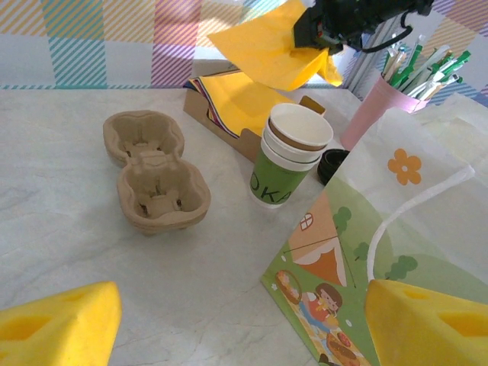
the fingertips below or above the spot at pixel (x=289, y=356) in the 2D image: above
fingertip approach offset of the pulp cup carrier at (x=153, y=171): 29.1 centimetres
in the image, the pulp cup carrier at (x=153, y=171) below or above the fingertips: above
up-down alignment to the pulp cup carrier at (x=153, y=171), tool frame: 8.5 centimetres down
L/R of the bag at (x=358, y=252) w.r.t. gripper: right
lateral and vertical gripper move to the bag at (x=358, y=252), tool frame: 9.8 centimetres right / 8.7 centimetres down
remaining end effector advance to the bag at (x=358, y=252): 12.8 centimetres
